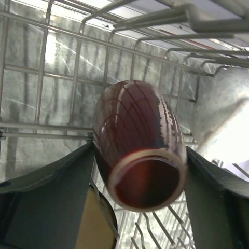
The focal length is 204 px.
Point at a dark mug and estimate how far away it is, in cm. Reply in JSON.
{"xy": [133, 119], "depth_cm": 12.1}
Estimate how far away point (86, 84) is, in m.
0.24
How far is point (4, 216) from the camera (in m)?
0.06
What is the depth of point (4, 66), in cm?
19.7
